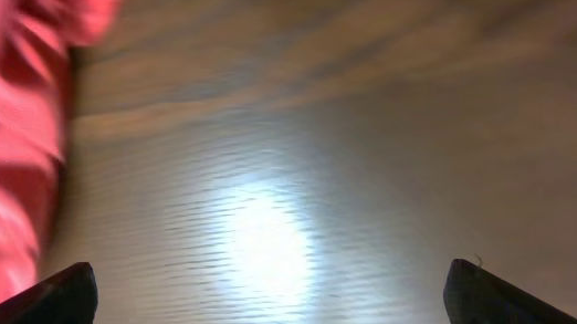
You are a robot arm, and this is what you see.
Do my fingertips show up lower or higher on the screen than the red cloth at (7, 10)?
Lower
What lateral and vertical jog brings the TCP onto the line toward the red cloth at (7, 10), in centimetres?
Left: 14.8 cm, then up: 6.4 cm
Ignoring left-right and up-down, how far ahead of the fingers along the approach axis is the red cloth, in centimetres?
14.5 cm
